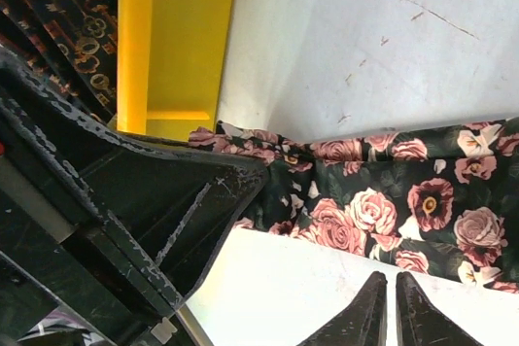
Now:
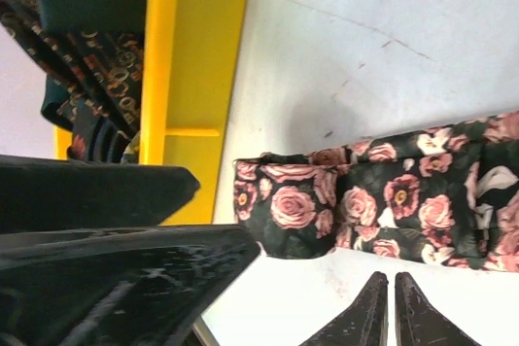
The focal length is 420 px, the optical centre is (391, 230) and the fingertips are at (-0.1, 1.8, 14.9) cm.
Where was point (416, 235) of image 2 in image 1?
[450, 249]
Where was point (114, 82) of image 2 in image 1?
[82, 55]
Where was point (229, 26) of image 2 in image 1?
out of view
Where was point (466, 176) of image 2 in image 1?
out of view
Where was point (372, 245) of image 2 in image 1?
[394, 256]
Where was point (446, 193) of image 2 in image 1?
[491, 206]
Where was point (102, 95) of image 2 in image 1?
[69, 71]
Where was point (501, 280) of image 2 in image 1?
out of view
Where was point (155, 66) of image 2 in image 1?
[131, 39]
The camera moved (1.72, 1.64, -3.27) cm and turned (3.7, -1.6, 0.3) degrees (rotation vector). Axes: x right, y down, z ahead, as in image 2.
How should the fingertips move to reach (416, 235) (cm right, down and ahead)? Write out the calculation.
Same point in image 1: (450, 249)
Lens distortion: small
With the camera's turn undone = (450, 249) rotated by (-3.7, 1.6, -0.3) degrees = (463, 276)
Disparity in x = 463 - 416 = 47 px
Pixels from centre = 463 - 391 = 72 px
Depth = (focal length * move right - pixels from centre * move ahead) / disparity = (420 * 1.72 - 72 * (-3.27)) / 47 = (722.4 - (-235.44)) / 47 = 957.84 / 47 = 20.4 cm
Right of the camera = (x - centre x) * depth / focal length = (416 - 391) * 20.4 / 420 = 1.2 cm
Down from the camera = (y - centre y) * depth / focal length = (235 - 230) * 20.4 / 420 = 0.2 cm
Offset = (right, down, depth) - fingertips = (1.2, 0.2, 20.4) - (-0.1, 1.8, 14.9) = (1.3, -1.6, 5.5) cm
Between the fingers? no
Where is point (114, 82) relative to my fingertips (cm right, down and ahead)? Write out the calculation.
Same point in image 1: (82, 55)
Lens distortion: small
With the camera's turn undone = (82, 55) rotated by (-3.7, 1.6, -0.3) degrees = (106, 91)
Disparity in y = 91 - 82 = 9 px, too small to triangulate
Estimated depth: about 26.4 cm
Right of the camera: about -17.7 cm
Down from the camera: about -9.5 cm
Offset = (right, down, depth) - fingertips = (-17.7, -9.5, 26.4) - (-0.1, 1.8, 14.9) = (-17.6, -11.3, 11.5) cm
Between the fingers? no
